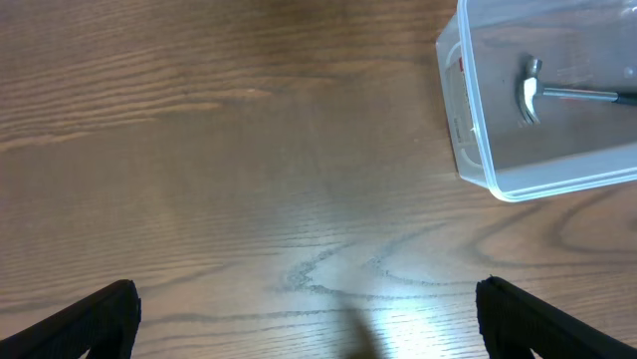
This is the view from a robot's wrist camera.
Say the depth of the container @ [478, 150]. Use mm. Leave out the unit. 284
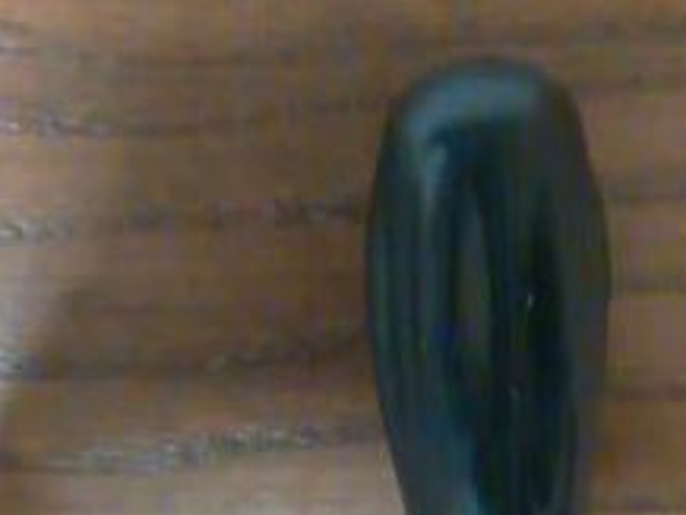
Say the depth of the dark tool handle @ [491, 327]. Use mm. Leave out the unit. 93
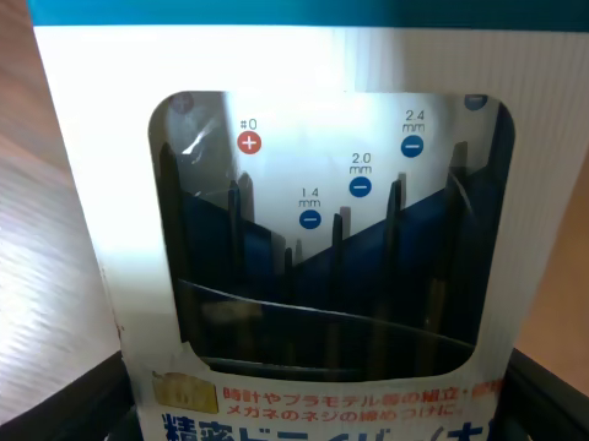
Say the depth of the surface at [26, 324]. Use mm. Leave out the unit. 258
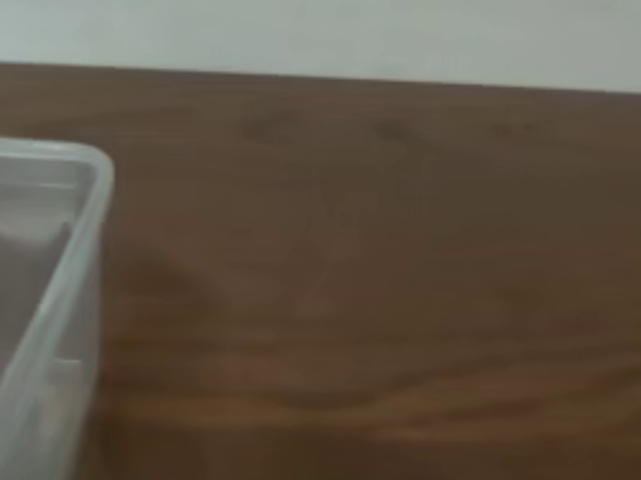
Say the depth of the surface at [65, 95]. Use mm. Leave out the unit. 556
